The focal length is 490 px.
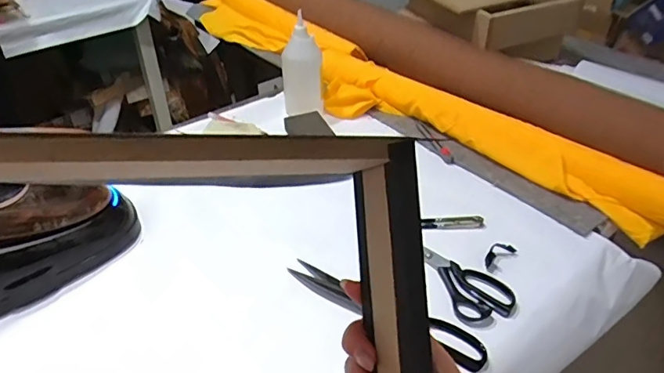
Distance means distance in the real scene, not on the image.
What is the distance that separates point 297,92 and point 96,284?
0.508 meters

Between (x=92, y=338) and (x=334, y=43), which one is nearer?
(x=92, y=338)

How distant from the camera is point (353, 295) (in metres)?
0.367

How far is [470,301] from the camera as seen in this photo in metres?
0.598

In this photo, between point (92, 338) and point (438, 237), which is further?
point (438, 237)

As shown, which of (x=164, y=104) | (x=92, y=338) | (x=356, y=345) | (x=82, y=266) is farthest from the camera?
(x=164, y=104)

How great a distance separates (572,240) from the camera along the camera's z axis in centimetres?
68.4

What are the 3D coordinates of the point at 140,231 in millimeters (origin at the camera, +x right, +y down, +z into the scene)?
(-276, 65, 700)

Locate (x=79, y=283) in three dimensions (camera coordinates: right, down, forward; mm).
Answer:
(-325, 124, 626)

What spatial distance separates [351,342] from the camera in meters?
0.347

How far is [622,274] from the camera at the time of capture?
658 mm

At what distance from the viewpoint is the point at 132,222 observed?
694 mm

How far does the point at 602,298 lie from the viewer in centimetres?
63.4

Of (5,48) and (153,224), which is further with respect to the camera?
(5,48)

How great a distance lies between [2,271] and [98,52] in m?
1.548

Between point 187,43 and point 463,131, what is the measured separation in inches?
60.33

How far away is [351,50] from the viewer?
1.081 metres

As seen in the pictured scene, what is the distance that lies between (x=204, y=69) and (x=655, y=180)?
1.804 meters

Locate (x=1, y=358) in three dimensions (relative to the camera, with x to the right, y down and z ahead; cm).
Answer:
(-36.1, 18.8, 53.2)

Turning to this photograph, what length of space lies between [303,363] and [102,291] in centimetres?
29.1

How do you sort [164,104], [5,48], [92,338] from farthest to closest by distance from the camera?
[164,104], [5,48], [92,338]

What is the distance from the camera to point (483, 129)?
819 millimetres

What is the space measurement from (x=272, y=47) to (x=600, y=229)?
0.852 meters
